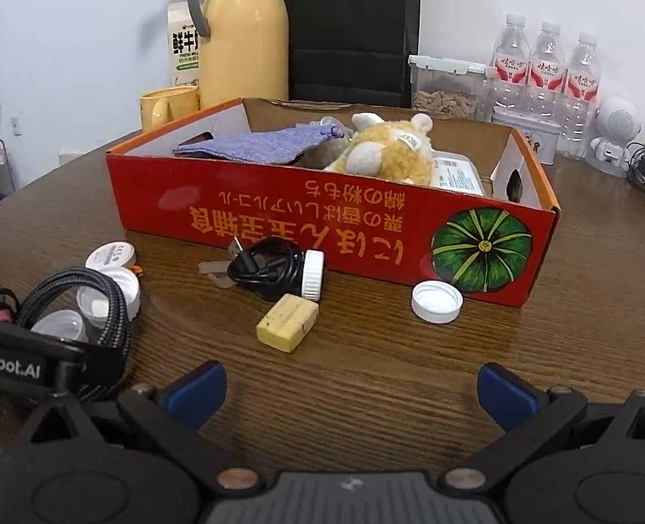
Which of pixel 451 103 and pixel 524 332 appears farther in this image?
pixel 451 103

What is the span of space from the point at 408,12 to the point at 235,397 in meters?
0.572

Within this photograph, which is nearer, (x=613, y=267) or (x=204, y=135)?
(x=613, y=267)

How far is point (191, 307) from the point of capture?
22.7 cm

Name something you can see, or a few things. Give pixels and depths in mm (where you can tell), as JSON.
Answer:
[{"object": "white cap", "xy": [437, 302], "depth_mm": 216}, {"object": "yellow block", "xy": [288, 322], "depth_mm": 200}, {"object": "tan plush toy", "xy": [389, 153], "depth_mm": 207}, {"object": "purple knitted cloth", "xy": [254, 142], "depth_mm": 298}, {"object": "coiled black cable", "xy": [267, 270]}, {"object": "red cardboard box", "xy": [332, 220], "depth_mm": 233}]

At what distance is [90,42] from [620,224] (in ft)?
4.256

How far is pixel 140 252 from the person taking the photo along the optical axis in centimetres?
28.0

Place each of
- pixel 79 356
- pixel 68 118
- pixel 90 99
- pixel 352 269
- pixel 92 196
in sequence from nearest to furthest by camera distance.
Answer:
pixel 79 356 < pixel 352 269 < pixel 92 196 < pixel 90 99 < pixel 68 118

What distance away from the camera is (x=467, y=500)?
0.156 feet

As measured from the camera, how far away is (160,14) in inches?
29.26

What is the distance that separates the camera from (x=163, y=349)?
19.8cm

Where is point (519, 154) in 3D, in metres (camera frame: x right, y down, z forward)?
(0.175, -0.098, 0.306)

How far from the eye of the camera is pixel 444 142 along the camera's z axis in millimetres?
395

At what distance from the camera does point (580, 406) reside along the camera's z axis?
7.1 cm

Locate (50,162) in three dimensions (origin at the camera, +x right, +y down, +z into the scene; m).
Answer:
(-1.067, -0.392, 1.199)

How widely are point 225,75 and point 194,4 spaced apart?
119 millimetres

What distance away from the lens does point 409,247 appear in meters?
0.226

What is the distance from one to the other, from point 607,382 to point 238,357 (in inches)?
8.13
